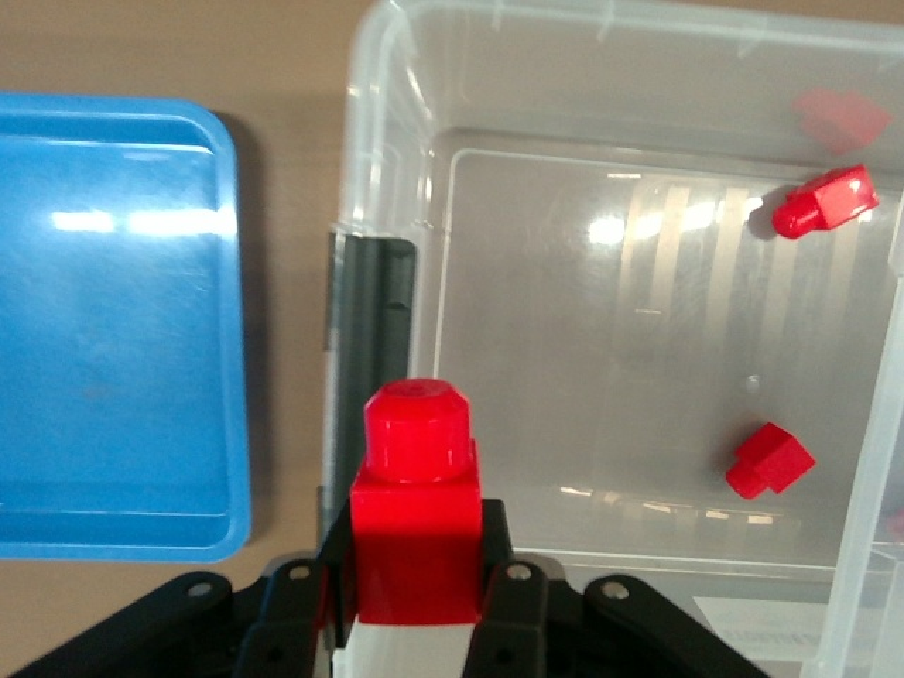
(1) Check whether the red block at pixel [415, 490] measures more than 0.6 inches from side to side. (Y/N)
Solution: Y
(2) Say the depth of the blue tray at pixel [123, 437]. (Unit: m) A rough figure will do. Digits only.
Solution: 0.42
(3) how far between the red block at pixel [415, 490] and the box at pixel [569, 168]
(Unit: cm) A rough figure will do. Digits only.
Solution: 32
